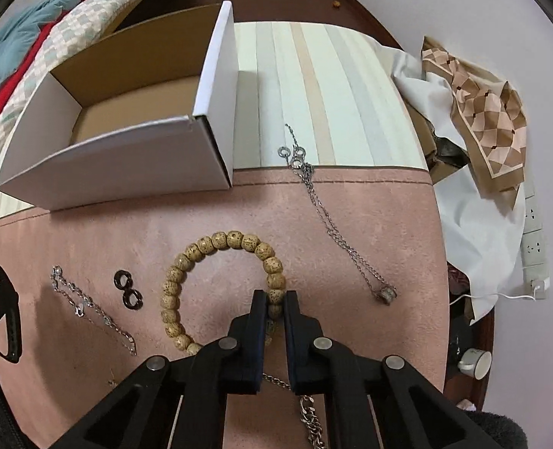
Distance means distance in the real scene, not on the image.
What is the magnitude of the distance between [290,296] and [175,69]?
197 mm

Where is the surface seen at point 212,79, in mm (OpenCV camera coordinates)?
(-25, -59, 79)

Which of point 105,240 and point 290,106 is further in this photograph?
point 290,106

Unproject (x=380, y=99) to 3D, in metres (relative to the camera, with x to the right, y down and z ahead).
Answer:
(0.088, -0.108, 0.166)

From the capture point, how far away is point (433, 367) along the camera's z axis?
116mm

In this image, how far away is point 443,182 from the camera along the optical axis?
47.0 cm

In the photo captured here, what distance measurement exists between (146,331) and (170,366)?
7.4cm

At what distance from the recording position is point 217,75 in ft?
0.28

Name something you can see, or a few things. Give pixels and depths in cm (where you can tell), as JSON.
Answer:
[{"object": "wooden bead bracelet", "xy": [215, 245]}, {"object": "bead pendant", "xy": [387, 294], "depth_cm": 12.5}, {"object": "power strip", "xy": [534, 234]}]

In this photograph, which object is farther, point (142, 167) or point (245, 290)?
point (245, 290)

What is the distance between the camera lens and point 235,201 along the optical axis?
0.14m

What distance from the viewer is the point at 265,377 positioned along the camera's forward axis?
115 mm

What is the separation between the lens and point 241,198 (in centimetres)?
14.1

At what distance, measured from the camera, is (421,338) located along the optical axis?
12.1cm

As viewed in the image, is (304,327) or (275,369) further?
(275,369)

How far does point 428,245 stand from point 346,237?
64 millimetres

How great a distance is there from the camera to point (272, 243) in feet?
0.44

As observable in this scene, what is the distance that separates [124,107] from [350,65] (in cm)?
21.1
